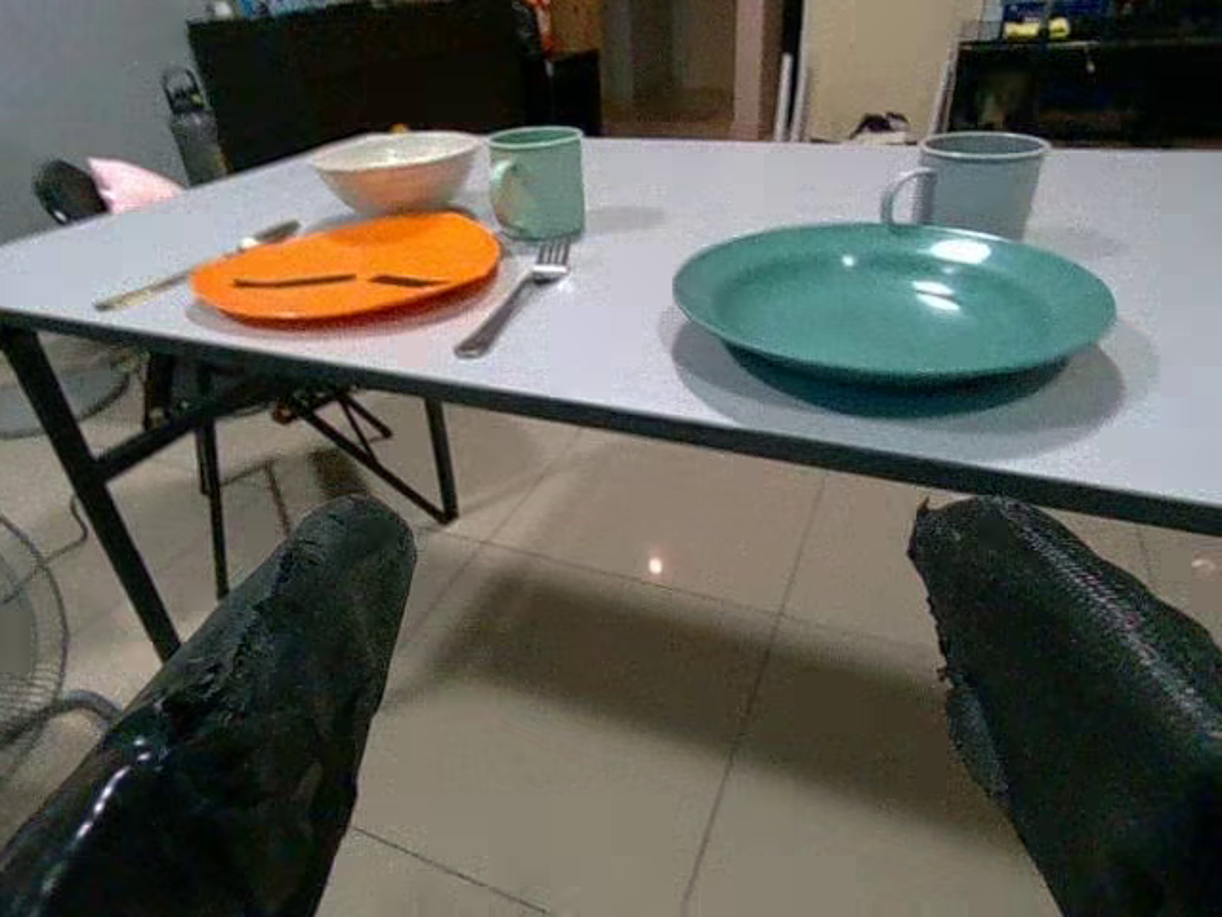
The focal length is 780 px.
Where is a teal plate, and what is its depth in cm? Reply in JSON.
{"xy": [842, 300], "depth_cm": 45.5}
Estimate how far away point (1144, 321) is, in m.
0.42
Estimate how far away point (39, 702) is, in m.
1.04
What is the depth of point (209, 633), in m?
0.07
